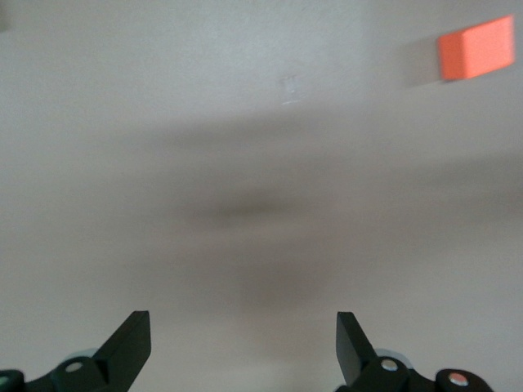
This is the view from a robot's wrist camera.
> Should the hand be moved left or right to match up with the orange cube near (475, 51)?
right
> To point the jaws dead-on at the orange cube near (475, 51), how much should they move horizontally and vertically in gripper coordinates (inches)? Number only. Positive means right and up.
(9.2, 8.0)
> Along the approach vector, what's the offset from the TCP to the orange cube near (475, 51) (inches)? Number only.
7.4
